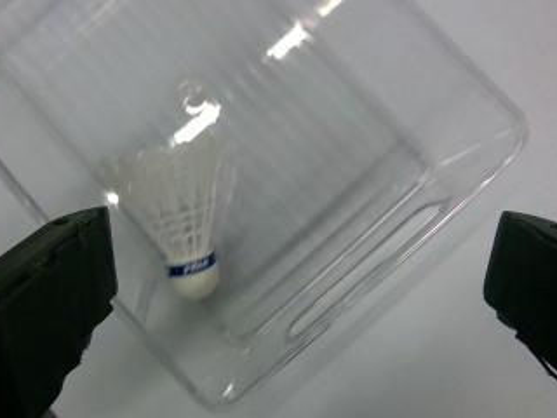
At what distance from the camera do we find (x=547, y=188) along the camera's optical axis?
0.22m

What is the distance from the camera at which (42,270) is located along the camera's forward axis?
0.06 metres

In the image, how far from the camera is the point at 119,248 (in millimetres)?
210

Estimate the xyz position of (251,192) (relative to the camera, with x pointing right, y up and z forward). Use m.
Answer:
(-0.015, 0.009, 0.213)

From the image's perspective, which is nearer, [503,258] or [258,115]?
[503,258]

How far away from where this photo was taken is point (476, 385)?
0.21m

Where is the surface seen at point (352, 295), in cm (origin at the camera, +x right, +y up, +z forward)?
(4.1, -4.8, 21.1)

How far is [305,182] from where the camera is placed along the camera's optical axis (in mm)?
214

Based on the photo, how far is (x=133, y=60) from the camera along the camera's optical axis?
215 mm

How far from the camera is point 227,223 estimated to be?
211 mm

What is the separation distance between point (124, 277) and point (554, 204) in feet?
0.81

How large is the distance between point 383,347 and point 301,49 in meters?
0.17

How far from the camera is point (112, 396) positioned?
20.6 cm

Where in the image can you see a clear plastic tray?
(455, 185)

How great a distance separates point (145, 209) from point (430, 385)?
186mm

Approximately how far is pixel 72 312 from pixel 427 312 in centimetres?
19.1

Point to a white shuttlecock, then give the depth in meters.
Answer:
[188,220], 0.211 meters

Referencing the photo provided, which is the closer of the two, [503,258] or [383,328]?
[503,258]
